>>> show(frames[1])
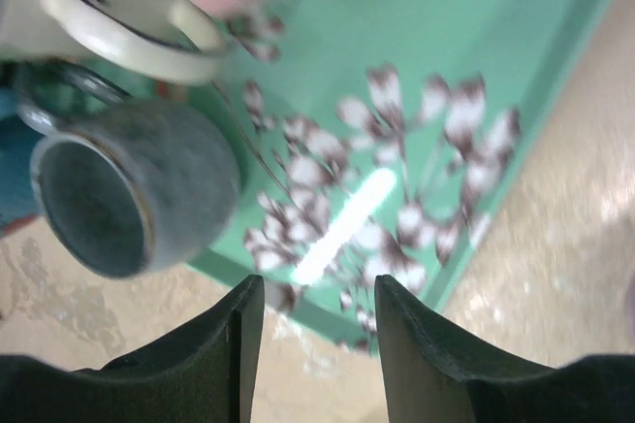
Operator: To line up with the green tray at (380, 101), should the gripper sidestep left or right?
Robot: right
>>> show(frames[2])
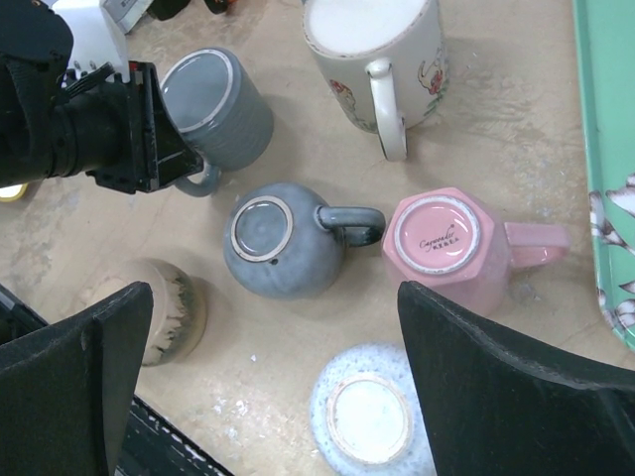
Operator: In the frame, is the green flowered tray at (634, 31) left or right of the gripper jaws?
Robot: right
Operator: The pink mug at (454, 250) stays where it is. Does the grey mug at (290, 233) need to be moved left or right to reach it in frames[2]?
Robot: right
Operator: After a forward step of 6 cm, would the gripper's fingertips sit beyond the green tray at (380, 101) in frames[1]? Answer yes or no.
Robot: no
